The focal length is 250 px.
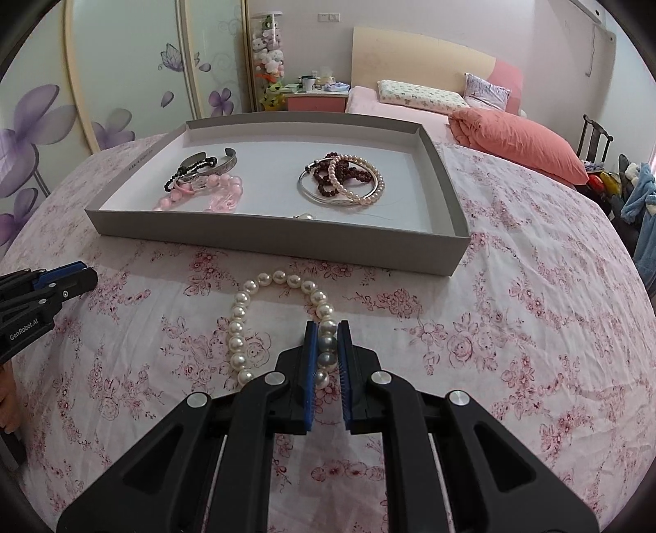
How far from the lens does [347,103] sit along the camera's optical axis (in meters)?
1.516

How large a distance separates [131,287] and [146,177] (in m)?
0.171

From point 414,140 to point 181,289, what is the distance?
0.284 m

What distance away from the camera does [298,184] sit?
0.708ft

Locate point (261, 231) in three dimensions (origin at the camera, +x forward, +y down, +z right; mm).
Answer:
(144, -20, -39)

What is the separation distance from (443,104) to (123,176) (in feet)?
5.874

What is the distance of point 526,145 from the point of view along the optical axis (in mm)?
744

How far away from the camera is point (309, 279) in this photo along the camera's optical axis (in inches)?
5.98

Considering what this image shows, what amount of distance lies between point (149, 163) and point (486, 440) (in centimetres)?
37.2

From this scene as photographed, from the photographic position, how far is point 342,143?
27.3 cm

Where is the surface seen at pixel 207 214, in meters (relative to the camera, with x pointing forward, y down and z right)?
(0.138, -0.031, -0.072)

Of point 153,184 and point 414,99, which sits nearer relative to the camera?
point 153,184

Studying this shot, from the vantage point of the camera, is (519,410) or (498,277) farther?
(498,277)

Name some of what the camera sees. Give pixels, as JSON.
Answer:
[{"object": "pearl strand", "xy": [345, 181]}, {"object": "white pearl bracelet", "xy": [241, 312]}]

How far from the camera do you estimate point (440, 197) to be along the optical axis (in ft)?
0.601

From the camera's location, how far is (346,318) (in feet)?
0.446

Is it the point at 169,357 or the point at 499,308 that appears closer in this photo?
the point at 169,357

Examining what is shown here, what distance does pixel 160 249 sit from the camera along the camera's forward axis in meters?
0.168
